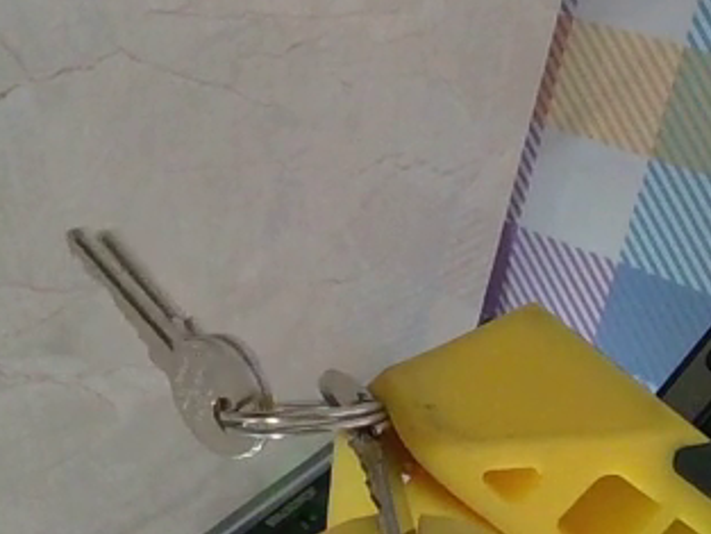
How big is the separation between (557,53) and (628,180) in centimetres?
11.5

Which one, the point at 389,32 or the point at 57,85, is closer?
the point at 57,85

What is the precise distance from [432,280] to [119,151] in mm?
316

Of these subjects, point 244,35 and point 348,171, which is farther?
point 348,171

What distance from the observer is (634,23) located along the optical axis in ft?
2.166

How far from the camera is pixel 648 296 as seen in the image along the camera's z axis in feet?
2.319

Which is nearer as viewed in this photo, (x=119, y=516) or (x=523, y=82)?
(x=119, y=516)

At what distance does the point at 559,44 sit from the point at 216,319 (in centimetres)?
42.3

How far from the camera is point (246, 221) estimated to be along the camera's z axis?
386mm

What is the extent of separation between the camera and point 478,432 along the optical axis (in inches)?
4.20

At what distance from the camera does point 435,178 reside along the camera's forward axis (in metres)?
0.534

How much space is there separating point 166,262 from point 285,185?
73 mm

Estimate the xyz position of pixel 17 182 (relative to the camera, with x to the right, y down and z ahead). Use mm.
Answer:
(-103, -26, 275)

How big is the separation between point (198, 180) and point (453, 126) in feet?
0.734

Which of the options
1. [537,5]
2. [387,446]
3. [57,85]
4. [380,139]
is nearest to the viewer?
[387,446]

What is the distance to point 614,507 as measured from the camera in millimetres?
115

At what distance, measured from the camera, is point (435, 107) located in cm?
50.0

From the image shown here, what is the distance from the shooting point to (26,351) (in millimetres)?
305

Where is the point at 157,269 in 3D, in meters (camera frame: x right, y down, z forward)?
(-0.076, 0.001, 0.348)

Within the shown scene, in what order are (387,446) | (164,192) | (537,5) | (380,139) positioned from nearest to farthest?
(387,446) → (164,192) → (380,139) → (537,5)

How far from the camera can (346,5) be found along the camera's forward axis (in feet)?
1.275

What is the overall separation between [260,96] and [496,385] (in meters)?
0.267

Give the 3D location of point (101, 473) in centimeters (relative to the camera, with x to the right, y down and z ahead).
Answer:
(-10.1, 8.2, 36.5)
